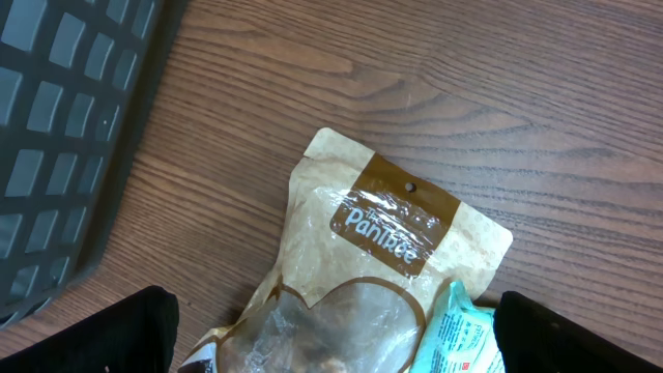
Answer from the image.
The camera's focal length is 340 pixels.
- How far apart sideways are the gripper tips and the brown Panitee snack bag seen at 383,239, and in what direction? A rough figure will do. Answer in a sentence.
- The arm's lateral step to align the jaws with the brown Panitee snack bag seen at 383,239 is 3 cm right.
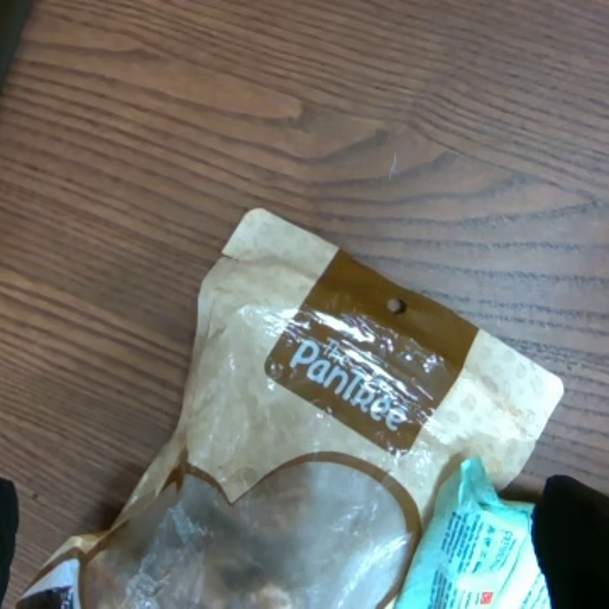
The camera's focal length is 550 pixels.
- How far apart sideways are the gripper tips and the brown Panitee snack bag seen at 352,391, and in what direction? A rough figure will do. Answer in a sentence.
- The arm's lateral step to align the jaws with the brown Panitee snack bag seen at 352,391 is 3 cm right.
